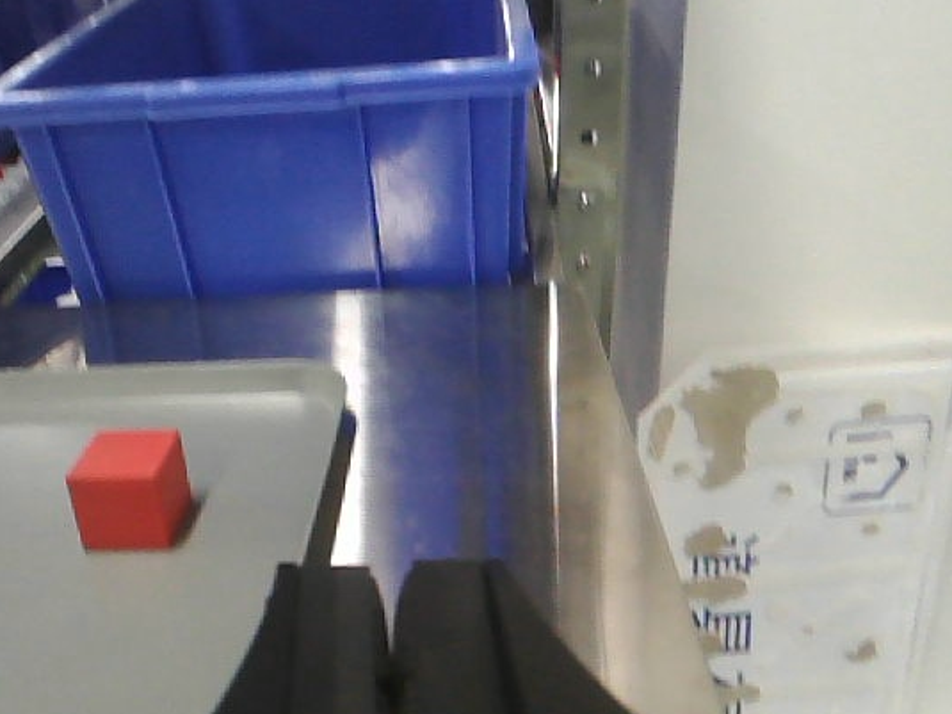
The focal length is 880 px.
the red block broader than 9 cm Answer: no
